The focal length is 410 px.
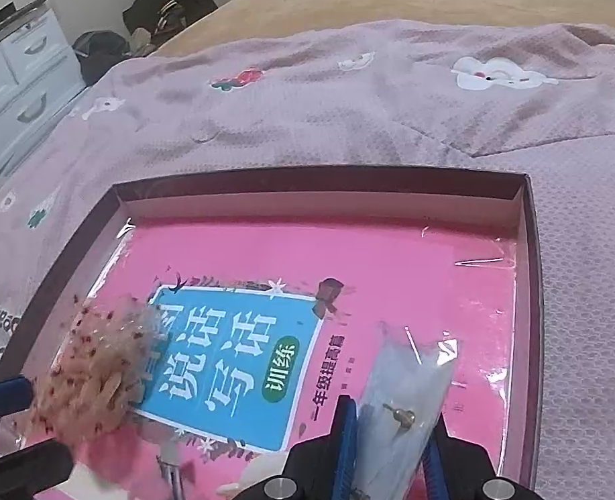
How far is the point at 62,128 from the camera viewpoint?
2.015 ft

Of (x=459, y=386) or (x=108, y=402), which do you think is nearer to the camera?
(x=459, y=386)

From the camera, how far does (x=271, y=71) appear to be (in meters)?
0.454

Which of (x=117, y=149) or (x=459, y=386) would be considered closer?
(x=459, y=386)

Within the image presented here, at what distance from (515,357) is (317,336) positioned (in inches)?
3.71

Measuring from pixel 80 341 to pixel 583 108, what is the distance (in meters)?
0.397

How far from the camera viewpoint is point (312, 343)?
0.644 feet

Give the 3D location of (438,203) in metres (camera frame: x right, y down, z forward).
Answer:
(0.071, -0.027, 0.219)

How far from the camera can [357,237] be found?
0.239 metres

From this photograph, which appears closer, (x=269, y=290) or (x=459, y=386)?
(x=459, y=386)

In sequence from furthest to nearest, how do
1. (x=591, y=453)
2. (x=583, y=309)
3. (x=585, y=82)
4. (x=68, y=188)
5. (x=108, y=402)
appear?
1. (x=68, y=188)
2. (x=585, y=82)
3. (x=108, y=402)
4. (x=583, y=309)
5. (x=591, y=453)

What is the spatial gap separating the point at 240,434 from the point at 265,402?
0.020 metres

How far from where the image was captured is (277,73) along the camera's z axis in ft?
1.458

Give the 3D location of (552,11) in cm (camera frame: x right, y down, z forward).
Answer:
(37.8, -42.4, 51.7)

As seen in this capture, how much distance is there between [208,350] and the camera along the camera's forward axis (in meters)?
0.212

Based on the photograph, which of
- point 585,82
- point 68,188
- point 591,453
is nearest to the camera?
point 591,453

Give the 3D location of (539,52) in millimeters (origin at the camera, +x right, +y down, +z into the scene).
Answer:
(218, -210, 333)

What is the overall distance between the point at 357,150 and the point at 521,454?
22.6cm

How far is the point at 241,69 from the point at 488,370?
464 millimetres

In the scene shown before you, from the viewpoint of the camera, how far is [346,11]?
657mm

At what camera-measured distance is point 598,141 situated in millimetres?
234

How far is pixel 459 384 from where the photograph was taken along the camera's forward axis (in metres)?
0.162

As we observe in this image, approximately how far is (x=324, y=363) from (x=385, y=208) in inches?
3.86
